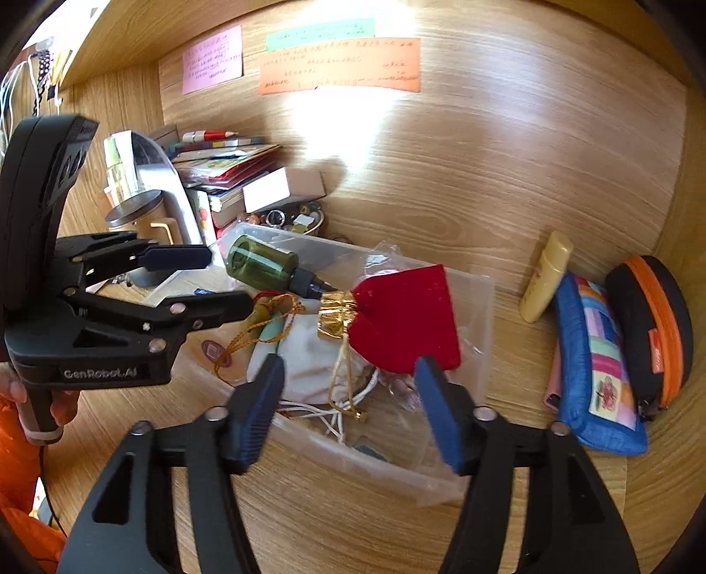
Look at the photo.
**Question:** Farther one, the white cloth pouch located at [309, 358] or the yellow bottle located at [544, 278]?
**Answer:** yellow bottle

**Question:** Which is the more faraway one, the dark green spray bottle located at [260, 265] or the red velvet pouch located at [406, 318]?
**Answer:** dark green spray bottle

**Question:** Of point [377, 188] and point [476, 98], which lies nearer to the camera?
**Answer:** point [476, 98]

